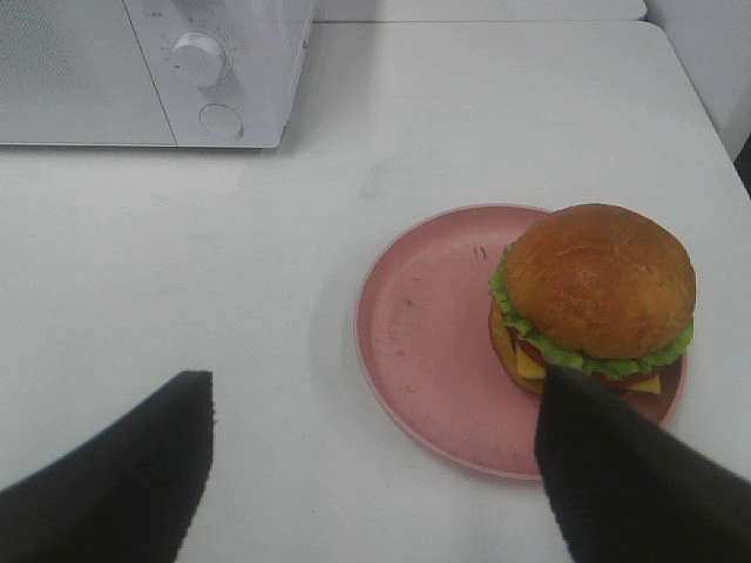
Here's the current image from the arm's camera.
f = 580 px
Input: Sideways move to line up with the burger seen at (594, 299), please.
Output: Right 4.7 inches
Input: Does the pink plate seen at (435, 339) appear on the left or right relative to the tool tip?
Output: Right
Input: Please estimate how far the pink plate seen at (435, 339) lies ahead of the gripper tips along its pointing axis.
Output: 10.0 inches
